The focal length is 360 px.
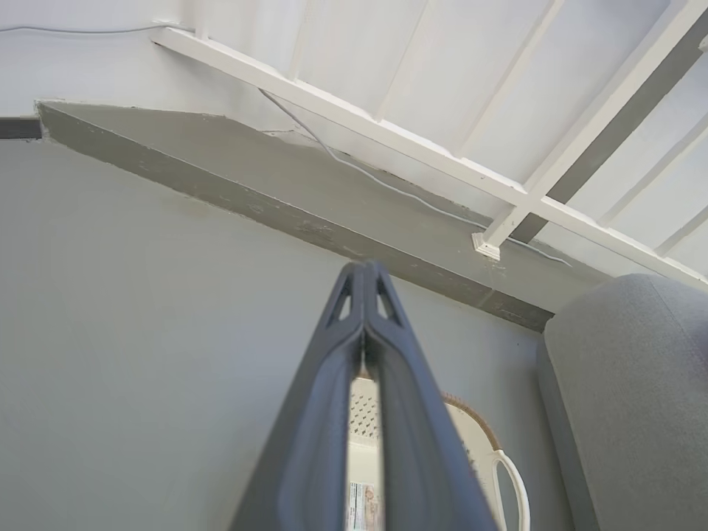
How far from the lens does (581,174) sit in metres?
0.98

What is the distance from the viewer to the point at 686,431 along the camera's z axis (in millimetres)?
439

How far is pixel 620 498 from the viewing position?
475 millimetres

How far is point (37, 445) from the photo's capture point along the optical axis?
1.304 feet

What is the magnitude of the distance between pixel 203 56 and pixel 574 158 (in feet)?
2.61

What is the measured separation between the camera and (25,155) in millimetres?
661

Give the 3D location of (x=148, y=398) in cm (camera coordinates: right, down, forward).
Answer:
(-27.5, 17.8, 47.9)

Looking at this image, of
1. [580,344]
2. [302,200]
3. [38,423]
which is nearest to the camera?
[38,423]

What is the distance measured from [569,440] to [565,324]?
0.21m

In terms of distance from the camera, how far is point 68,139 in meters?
0.70

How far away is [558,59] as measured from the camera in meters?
0.83

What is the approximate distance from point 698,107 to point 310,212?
973 millimetres

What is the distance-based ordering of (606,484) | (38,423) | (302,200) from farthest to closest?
1. (302,200)
2. (606,484)
3. (38,423)

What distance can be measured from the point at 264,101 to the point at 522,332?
2.821 feet

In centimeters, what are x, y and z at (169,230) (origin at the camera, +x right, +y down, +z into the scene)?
(-35.1, -6.8, 68.0)

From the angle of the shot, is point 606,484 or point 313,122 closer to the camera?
point 606,484

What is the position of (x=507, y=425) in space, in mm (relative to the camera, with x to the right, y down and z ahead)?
(289, 302, 683)

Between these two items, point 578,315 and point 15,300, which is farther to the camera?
point 578,315

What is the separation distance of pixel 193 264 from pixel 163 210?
149 mm

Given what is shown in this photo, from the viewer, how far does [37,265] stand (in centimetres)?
53.5

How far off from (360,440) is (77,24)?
2.800 feet

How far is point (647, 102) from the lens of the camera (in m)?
0.83

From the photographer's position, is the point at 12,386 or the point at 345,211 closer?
the point at 12,386
